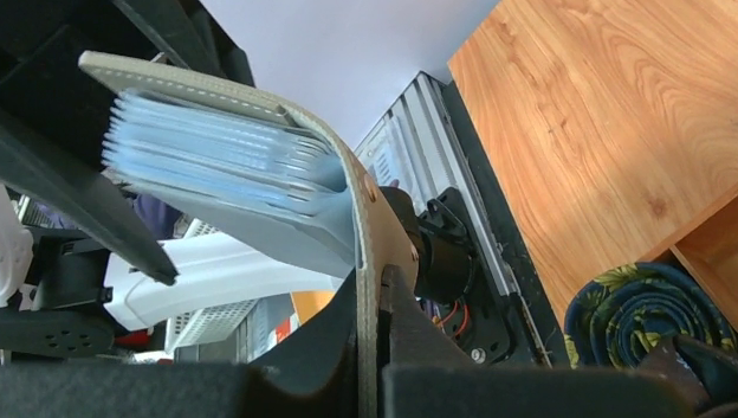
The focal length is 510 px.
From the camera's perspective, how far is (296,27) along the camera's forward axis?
62.2 cm

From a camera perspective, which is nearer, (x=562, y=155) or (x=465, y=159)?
(x=562, y=155)

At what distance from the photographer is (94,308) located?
41.0 centimetres

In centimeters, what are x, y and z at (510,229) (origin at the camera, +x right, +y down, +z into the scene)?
(14.0, 2.0, 49.4)

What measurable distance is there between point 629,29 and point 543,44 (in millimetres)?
98

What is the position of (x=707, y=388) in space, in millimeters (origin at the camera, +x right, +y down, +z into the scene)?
(175, 93, 250)

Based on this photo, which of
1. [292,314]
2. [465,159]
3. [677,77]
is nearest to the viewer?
[677,77]

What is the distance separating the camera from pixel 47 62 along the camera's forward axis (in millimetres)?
176

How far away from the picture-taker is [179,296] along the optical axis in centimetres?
42.1

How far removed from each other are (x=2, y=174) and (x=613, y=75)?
43.6 centimetres

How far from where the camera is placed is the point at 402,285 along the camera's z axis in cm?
12.3

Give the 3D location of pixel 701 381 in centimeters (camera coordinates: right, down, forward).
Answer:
(17.2, 8.9, 25.0)

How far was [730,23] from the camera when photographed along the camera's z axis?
1.170ft

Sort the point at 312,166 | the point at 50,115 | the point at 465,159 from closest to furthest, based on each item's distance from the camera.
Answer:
the point at 312,166
the point at 50,115
the point at 465,159

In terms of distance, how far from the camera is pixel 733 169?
0.326 m

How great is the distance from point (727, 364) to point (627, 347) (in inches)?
3.55

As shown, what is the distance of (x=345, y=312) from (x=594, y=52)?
44.2 centimetres

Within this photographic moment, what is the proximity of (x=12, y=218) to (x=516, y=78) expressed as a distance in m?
0.462

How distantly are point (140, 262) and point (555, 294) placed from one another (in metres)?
0.342

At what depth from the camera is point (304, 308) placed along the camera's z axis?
704mm

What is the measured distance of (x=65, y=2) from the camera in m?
0.174

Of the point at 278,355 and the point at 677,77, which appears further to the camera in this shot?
the point at 677,77

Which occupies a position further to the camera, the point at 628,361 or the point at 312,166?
the point at 628,361
